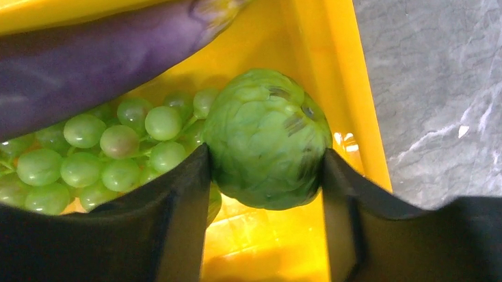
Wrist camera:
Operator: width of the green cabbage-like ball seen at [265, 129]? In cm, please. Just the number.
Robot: 5.2
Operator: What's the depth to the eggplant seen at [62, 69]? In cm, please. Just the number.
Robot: 13.1
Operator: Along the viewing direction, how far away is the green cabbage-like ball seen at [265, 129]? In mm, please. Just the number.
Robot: 114
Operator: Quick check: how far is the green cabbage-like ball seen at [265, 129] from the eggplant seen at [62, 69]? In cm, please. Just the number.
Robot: 9.7
